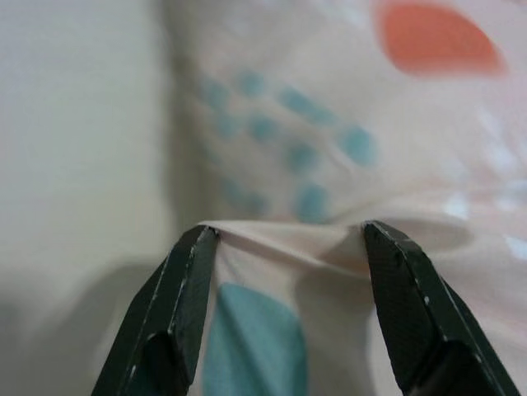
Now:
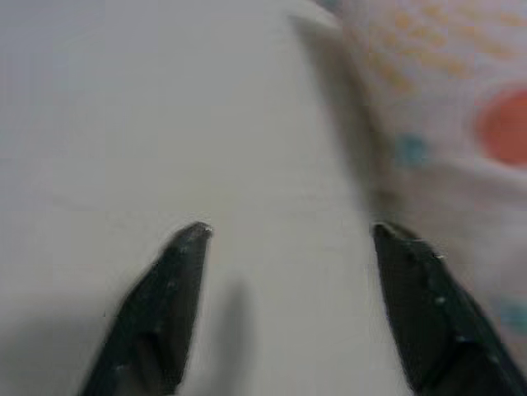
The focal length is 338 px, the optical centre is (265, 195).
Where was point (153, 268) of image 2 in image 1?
on the gripper
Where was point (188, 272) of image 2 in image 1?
on the gripper
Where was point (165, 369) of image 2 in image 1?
on the gripper
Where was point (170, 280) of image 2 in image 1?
on the gripper
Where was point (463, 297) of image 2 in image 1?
on the gripper
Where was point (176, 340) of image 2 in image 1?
on the gripper
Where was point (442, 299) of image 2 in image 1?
on the gripper
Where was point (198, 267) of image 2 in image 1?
on the gripper
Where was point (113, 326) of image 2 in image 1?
on the gripper
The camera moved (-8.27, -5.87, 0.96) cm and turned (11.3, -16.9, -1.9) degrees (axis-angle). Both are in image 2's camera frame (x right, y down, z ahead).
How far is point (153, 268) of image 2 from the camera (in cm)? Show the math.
Match in image 1: it moves with the camera, so can't triangulate
Depth ~ 8.5 cm
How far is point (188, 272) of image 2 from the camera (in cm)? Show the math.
Match in image 1: it moves with the camera, so can't triangulate
Depth ~ 8.7 cm
